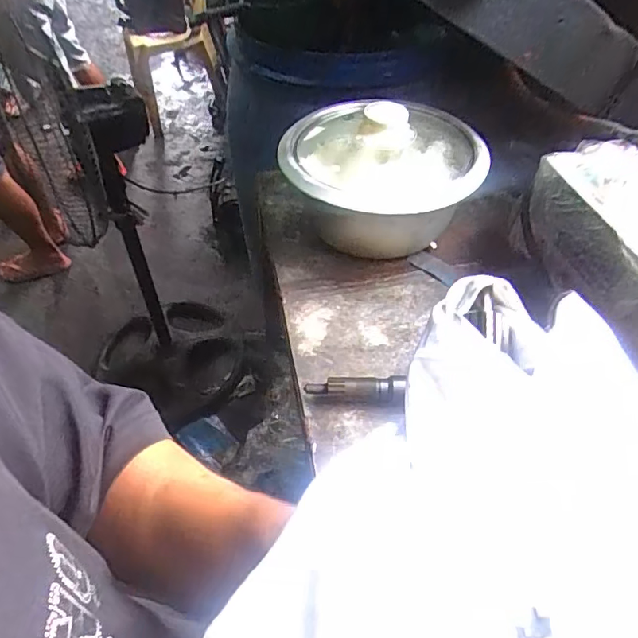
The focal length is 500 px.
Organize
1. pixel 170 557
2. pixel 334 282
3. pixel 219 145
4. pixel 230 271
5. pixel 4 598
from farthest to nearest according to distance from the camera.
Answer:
pixel 219 145
pixel 230 271
pixel 334 282
pixel 170 557
pixel 4 598

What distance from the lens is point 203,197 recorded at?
7.682 feet

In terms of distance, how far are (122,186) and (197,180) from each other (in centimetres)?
144.1

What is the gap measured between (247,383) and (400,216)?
3.973 ft

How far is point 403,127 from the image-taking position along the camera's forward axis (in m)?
0.53

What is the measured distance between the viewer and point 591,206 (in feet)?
1.44

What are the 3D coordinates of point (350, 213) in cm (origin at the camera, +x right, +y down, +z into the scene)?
(3.1, -10.3, 48.9)

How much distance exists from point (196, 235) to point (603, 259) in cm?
190.0

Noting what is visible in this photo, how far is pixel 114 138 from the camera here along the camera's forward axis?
112.4cm

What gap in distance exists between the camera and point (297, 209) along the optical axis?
647 millimetres

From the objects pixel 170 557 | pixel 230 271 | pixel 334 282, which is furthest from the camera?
pixel 230 271

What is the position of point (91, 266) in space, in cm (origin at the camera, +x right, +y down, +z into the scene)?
(-99.5, -23.1, 218.3)

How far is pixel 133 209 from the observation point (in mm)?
1239

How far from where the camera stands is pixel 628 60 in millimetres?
521

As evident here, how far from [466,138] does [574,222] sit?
0.513 ft

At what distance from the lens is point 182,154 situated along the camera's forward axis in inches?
105.34

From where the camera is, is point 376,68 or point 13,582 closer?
point 13,582

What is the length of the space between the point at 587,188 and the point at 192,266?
5.523ft

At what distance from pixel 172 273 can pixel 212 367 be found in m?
0.47

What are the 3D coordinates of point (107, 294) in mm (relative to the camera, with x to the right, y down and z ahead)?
(-802, -92, 1898)

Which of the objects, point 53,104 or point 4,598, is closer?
point 4,598

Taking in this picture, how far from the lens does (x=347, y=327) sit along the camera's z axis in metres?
0.51

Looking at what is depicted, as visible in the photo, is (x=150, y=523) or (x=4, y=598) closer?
(x=4, y=598)
